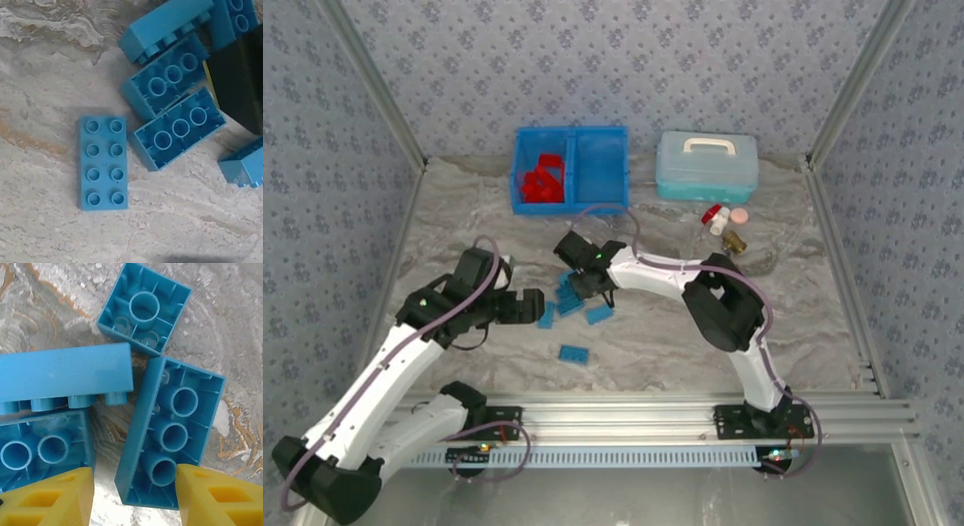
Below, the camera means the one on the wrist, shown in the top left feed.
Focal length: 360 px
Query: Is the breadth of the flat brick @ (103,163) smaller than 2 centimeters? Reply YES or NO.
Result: NO
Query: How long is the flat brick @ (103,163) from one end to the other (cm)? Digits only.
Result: 6.3
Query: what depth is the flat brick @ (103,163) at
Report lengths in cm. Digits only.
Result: 24.1
